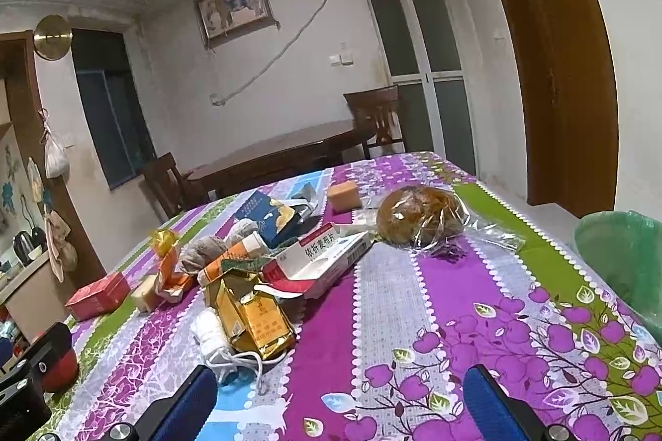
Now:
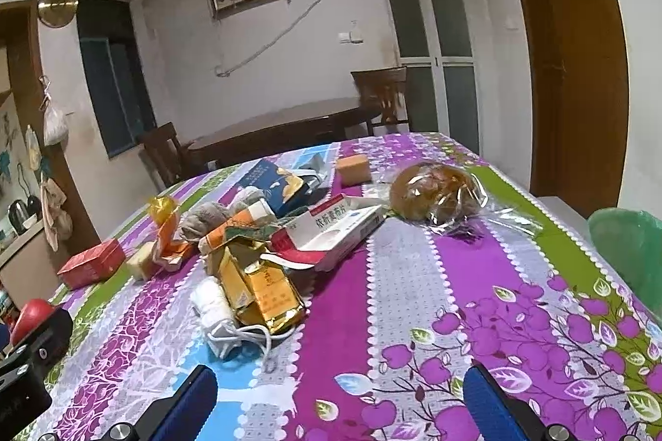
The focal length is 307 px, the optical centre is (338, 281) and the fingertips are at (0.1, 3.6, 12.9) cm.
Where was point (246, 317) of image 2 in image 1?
[240, 345]
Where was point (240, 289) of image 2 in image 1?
[234, 319]
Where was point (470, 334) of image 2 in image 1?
[449, 351]
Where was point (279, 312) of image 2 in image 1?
[271, 339]
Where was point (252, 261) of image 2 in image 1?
[247, 292]
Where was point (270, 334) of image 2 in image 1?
[262, 359]
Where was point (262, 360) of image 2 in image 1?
[255, 384]
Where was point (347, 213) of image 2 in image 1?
[336, 241]
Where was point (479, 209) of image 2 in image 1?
[462, 228]
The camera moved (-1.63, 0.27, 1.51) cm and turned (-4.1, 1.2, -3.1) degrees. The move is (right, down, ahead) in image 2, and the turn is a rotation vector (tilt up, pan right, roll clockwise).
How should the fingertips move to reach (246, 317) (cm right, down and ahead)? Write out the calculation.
Same point in image 1: (240, 345)
Lens distortion: too large to triangulate
Depth ≈ 19.4 cm
Right of the camera ≈ -6.1 cm
Down from the camera ≈ 2.4 cm
Offset = (right, down, depth) - fingertips = (-6.1, 2.4, 19.4) - (0.1, 3.6, 12.9) = (-6.2, -1.2, 6.5) cm
Between the fingers? no
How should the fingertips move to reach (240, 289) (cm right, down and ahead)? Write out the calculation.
Same point in image 1: (234, 319)
Lens distortion: too large to triangulate
Depth ≈ 20.7 cm
Right of the camera ≈ -6.9 cm
Down from the camera ≈ 0.6 cm
Offset = (right, down, depth) - fingertips = (-6.9, 0.6, 20.7) - (0.1, 3.6, 12.9) = (-7.0, -3.0, 7.8) cm
Between the fingers? no
